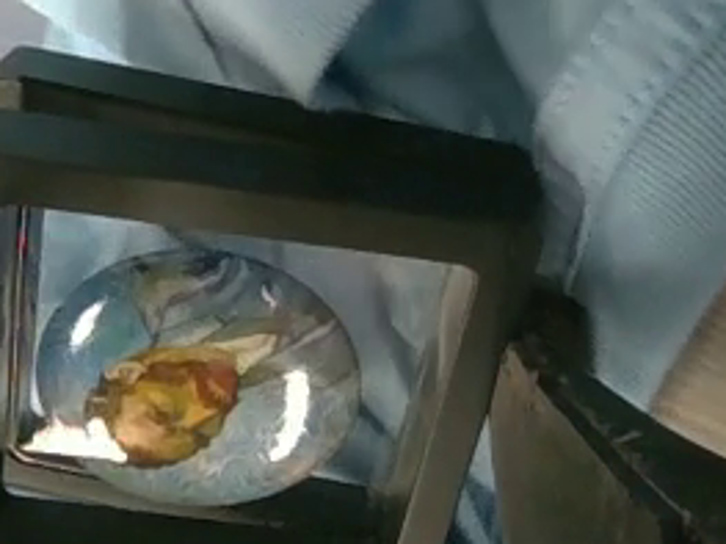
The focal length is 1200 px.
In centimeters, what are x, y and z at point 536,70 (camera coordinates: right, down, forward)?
(1.8, -2.2, 13.1)

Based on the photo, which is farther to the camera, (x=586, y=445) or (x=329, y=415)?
(x=329, y=415)

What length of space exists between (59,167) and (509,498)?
61 millimetres

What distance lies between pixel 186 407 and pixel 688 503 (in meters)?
0.073

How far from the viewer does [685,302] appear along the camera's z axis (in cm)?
14.0

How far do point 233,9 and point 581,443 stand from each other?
0.189ft

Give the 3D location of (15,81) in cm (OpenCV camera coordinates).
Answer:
(-4.1, -2.2, 13.6)

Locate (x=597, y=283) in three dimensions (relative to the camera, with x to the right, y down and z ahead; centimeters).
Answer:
(2.6, 0.1, 13.9)

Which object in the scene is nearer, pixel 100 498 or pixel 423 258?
pixel 423 258

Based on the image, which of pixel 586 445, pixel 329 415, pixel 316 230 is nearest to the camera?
pixel 586 445

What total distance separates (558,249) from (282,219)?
0.032 metres

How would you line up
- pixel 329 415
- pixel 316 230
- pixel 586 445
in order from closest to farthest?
1. pixel 586 445
2. pixel 316 230
3. pixel 329 415

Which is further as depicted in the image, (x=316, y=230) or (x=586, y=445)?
(x=316, y=230)

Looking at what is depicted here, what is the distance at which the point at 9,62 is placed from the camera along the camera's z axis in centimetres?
14.0

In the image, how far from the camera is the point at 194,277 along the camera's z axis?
0.145m

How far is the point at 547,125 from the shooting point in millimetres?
132

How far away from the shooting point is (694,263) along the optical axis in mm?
133

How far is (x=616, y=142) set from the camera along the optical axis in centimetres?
12.6

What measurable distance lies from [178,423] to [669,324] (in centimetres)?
6.0

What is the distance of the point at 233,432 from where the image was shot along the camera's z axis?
152 mm

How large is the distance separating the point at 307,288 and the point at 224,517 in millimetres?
39

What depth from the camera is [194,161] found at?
0.130 m

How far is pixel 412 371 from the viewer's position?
0.154 meters
